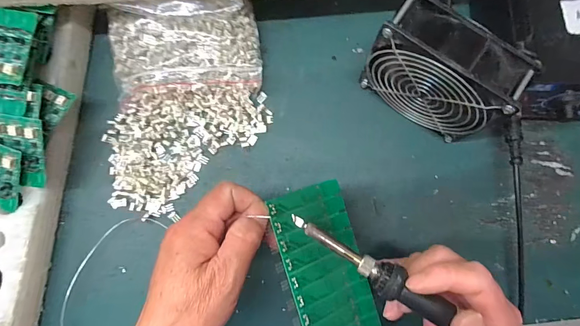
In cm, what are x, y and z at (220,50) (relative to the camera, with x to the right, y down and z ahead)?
(-6.7, -11.1, 33.7)

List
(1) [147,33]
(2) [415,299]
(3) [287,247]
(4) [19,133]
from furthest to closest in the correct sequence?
(1) [147,33] > (4) [19,133] > (3) [287,247] > (2) [415,299]

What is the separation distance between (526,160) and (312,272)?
0.262 meters

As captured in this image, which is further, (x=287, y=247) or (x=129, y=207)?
(x=129, y=207)

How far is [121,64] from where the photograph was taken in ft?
1.141

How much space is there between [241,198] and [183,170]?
132 mm

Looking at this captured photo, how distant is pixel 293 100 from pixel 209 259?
0.649ft

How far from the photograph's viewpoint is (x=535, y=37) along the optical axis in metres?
0.269

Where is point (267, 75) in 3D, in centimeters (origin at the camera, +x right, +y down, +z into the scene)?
(-2.3, -9.3, 36.2)

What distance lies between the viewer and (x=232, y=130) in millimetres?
353

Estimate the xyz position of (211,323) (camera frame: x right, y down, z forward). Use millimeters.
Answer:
(-46, 96, 206)

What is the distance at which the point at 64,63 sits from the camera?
0.343m

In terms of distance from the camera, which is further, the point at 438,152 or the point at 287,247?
the point at 438,152

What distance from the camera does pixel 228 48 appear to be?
337mm

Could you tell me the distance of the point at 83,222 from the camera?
1.143 feet

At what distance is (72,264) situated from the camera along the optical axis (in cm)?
33.9

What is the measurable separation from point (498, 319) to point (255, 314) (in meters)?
0.219

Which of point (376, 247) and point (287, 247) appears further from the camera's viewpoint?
point (376, 247)

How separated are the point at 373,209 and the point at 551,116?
0.192 m

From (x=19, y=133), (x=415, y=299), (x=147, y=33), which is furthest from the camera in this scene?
(x=147, y=33)

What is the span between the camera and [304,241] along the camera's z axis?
0.252m

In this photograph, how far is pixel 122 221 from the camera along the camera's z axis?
0.346 m

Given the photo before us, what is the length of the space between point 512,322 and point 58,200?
0.393 metres
